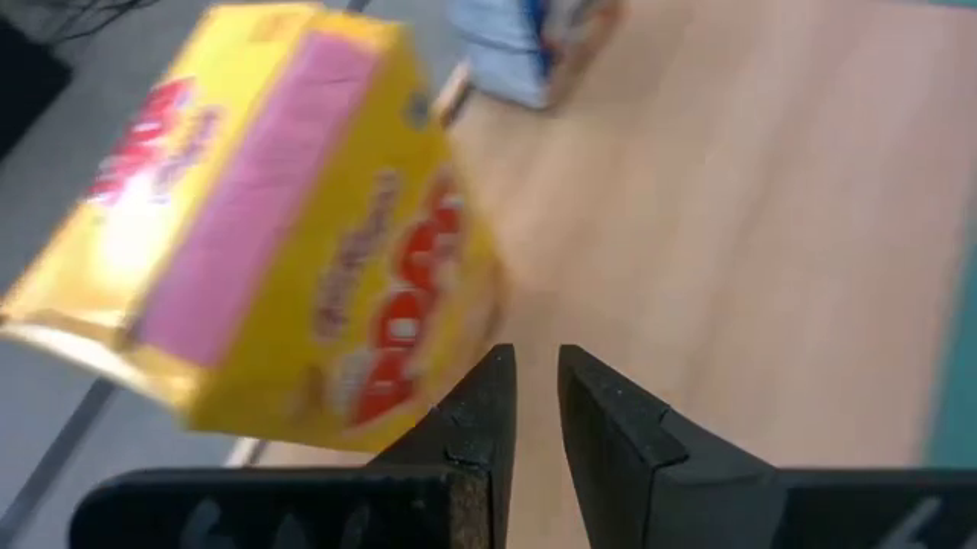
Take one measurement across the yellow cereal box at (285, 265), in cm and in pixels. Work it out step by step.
True size ≈ 6.7 cm
Endpoints: (181, 413), (420, 74)
Size in the image = √((420 - 181)² + (413 - 74)²) = 415 px
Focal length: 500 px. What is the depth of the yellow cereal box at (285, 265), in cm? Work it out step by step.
Depth = focal length × true size / size in the image = 500 × 6.7 / 415 = 8.1 cm
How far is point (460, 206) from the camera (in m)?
0.12
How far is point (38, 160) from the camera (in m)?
1.69
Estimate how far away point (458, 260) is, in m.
0.13
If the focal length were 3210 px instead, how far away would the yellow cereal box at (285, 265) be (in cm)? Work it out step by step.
Depth = focal length × true size / size in the image = 3210 × 6.7 / 415 = 51.8 cm
